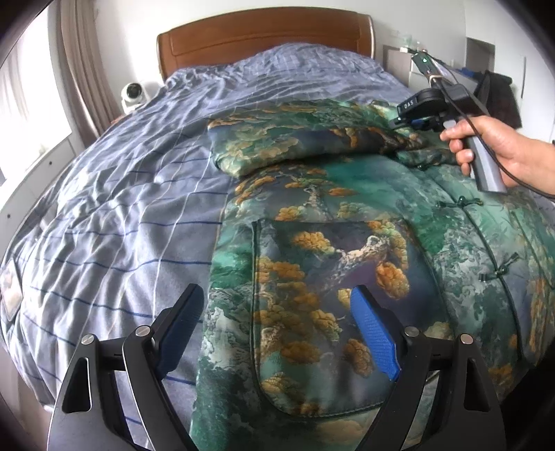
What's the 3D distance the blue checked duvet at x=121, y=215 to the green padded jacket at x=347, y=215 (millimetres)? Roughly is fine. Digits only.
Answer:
296
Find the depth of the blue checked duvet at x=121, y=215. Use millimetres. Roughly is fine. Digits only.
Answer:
255
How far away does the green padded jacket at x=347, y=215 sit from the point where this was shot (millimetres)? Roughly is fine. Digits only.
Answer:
174
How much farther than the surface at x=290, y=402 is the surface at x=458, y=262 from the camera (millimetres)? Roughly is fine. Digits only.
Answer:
49
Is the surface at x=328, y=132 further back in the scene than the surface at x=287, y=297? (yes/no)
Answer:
Yes.
